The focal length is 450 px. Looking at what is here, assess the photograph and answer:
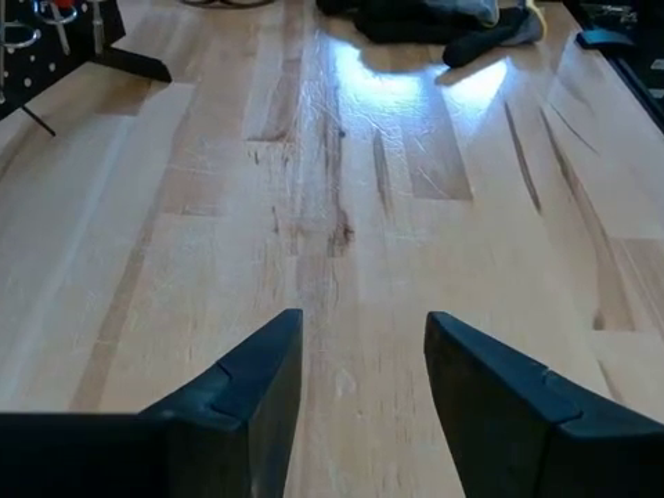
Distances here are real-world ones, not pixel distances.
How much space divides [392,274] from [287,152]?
13.3 cm

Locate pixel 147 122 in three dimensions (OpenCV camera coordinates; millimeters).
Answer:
(-151, -103, 358)

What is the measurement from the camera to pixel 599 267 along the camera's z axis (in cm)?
29.6

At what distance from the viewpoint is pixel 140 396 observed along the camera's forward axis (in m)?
0.218

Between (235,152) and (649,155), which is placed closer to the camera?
(235,152)

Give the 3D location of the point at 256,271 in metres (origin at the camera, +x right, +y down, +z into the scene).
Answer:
(-0.046, 0.014, 0.272)

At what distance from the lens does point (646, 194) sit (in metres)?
0.346

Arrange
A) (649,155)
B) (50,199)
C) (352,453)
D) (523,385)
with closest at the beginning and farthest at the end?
1. (523,385)
2. (352,453)
3. (50,199)
4. (649,155)

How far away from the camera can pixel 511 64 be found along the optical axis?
1.502 ft

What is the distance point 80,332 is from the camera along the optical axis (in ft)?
0.776

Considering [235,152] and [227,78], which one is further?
[227,78]

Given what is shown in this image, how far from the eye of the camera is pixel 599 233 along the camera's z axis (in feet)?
1.038

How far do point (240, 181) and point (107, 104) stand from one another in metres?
0.152

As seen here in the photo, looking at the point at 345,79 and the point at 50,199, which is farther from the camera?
the point at 345,79

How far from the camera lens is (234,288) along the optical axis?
26.3 centimetres

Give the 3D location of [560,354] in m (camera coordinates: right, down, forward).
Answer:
(0.127, 0.059, 0.253)

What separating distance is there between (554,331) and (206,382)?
244 millimetres

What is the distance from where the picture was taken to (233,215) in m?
0.301

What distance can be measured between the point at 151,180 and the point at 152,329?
12.3 centimetres

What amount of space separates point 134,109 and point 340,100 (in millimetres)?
176

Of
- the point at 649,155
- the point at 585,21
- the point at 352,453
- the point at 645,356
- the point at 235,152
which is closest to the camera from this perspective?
the point at 352,453

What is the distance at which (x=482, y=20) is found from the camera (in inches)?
18.80

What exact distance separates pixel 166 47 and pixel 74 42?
0.293 feet
